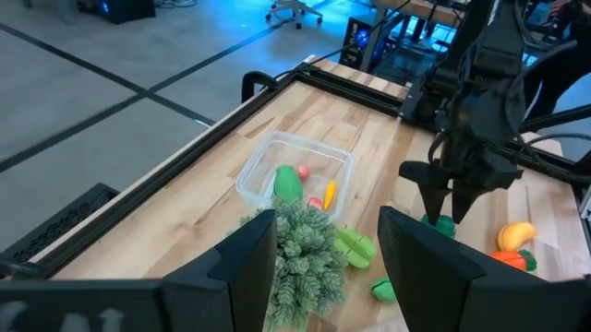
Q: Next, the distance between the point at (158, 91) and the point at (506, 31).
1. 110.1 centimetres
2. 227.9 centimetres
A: 2. 227.9 centimetres
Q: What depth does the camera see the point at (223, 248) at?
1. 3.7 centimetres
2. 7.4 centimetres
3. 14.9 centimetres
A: 2. 7.4 centimetres
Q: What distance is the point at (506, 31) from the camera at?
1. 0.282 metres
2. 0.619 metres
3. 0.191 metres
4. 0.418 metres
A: 4. 0.418 metres
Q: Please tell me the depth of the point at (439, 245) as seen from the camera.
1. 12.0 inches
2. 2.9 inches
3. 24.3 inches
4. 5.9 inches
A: 2. 2.9 inches
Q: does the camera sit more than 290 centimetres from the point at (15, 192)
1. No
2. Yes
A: 1. No
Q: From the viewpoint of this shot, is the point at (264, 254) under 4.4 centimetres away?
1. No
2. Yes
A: 1. No
